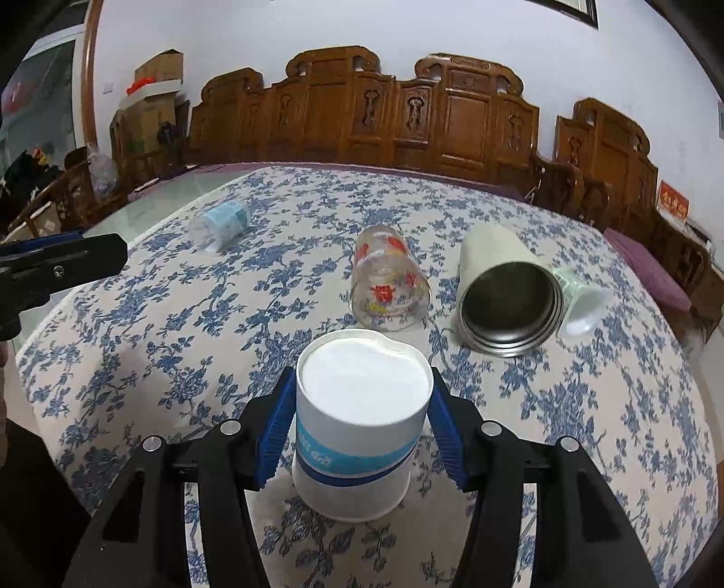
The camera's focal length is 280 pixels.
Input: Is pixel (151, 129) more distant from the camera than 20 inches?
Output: Yep
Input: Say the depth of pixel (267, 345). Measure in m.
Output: 0.224 metres
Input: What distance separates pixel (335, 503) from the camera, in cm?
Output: 11.6 centimetres
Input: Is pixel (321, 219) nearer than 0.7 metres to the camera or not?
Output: Yep
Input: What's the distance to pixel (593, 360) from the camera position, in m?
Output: 0.211 metres
